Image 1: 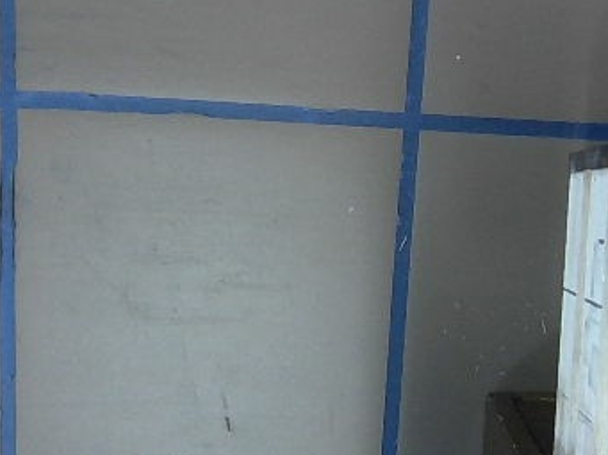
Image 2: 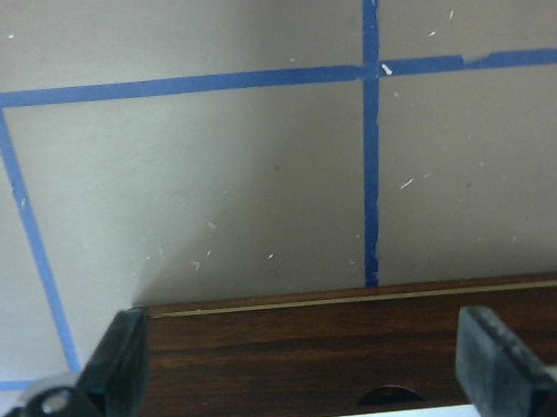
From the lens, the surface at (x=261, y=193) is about 357 mm away.
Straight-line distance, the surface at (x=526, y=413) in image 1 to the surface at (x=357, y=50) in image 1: 234 mm.
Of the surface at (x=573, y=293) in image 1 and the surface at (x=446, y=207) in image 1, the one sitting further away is the surface at (x=446, y=207) in image 1.
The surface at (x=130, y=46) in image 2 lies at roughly 314 mm from the camera.
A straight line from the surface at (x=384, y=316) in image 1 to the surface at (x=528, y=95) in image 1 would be 159 mm long.
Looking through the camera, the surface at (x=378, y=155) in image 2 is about 344 mm away.
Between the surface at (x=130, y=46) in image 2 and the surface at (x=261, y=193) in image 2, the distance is 127 mm.
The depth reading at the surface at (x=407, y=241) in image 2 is 372 mm.
